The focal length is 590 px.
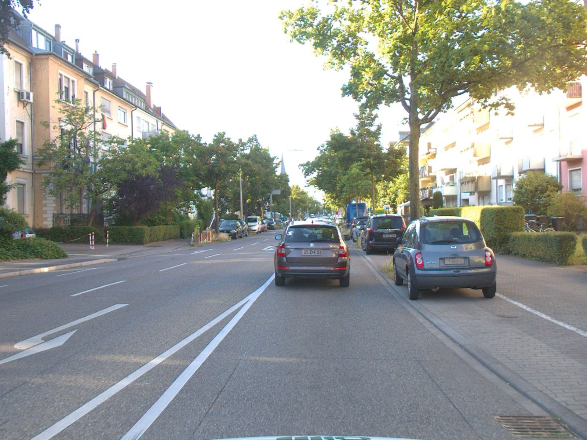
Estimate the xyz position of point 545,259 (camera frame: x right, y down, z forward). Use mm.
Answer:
(7826, 1169, 18444)

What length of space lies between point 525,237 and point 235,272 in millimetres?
10019

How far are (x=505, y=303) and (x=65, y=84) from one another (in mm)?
37767

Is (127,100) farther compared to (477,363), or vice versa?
(127,100)

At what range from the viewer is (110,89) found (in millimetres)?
55560

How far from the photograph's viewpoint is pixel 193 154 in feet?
152

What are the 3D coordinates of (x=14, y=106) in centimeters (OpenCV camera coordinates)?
(-1722, -667, 3648)

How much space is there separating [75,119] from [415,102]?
2535cm

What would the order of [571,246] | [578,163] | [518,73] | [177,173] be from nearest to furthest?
[518,73] → [571,246] → [578,163] → [177,173]

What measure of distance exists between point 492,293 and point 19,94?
34.4m

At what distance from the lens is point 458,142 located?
61817 mm

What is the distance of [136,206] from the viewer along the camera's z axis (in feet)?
121

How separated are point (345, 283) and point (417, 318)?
4.01 meters

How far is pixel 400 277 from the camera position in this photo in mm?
13714

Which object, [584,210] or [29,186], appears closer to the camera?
[584,210]

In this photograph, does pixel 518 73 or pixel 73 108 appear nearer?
pixel 518 73

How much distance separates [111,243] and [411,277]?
2981 cm

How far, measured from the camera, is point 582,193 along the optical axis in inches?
1284

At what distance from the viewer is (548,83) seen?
1533cm

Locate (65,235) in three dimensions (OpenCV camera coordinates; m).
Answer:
(-14.69, 0.96, 38.08)

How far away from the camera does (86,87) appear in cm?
4607

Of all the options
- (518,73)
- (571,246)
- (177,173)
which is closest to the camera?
(518,73)

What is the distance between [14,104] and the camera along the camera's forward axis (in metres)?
36.5
